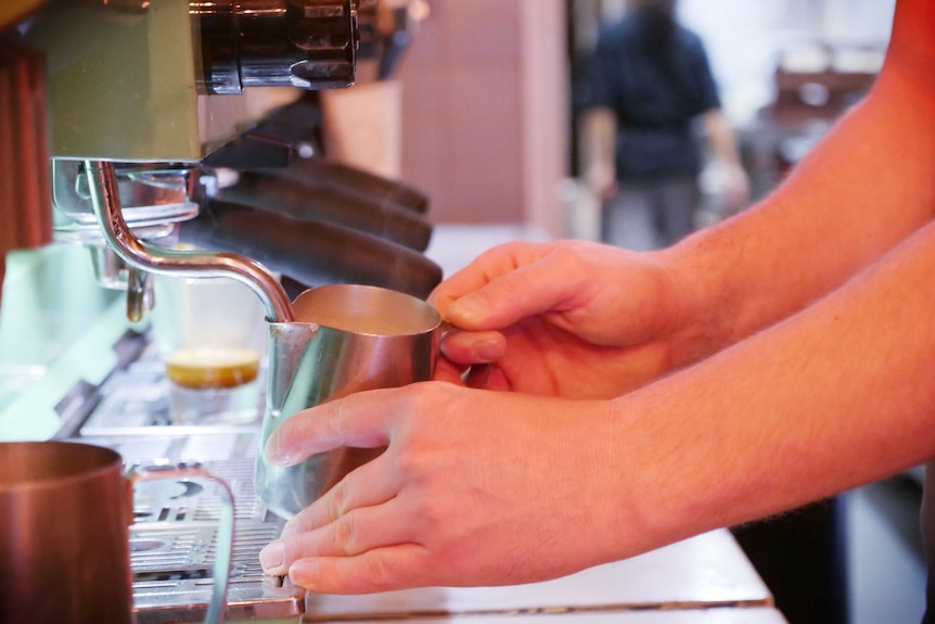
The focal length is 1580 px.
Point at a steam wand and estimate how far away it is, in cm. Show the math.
Location: (178, 258)
Endpoints: (91, 202), (293, 315)
Apparent span = √((293 − 91)² + (315 − 202)²) = 231 px
Real span ≈ 10.0 cm
Depth = focal length × real span ÷ apparent span = 1580 × 10.0 ÷ 231 = 68.4 cm
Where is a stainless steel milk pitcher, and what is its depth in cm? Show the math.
Location: (337, 369)
Endpoints: (264, 501), (389, 291)
Apparent span = √((389 − 264)² + (501 − 291)²) = 244 px
Real span ≈ 11.0 cm
Depth = focal length × real span ÷ apparent span = 1580 × 11.0 ÷ 244 = 71.2 cm
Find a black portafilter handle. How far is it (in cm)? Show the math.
Location: (309, 250)
Endpoints: (181, 224), (439, 278)
Apparent span = √((439 − 181)² + (278 − 224)²) = 264 px
Real span ≈ 13.4 cm
Depth = focal length × real span ÷ apparent span = 1580 × 13.4 ÷ 264 = 80.2 cm
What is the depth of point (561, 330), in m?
0.890
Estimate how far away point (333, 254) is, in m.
0.799
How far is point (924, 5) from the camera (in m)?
0.904
